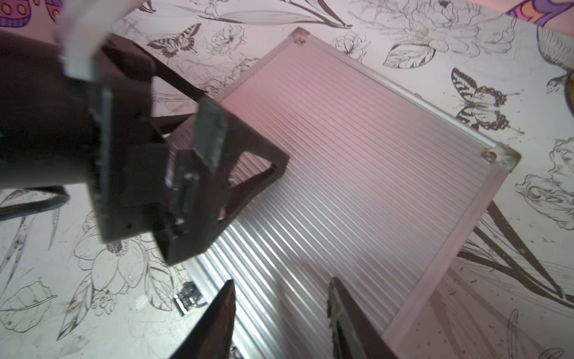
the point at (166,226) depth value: 0.090 meters
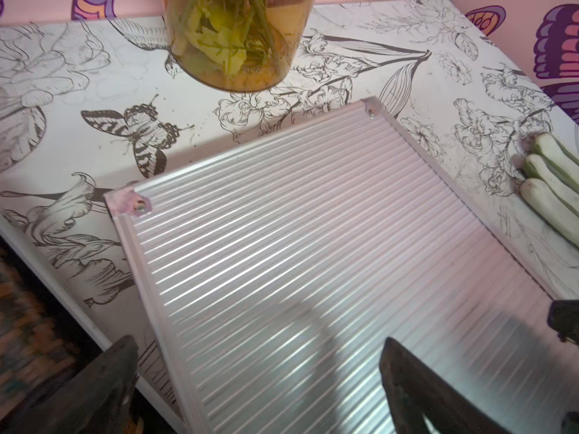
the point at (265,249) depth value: 0.127 meters
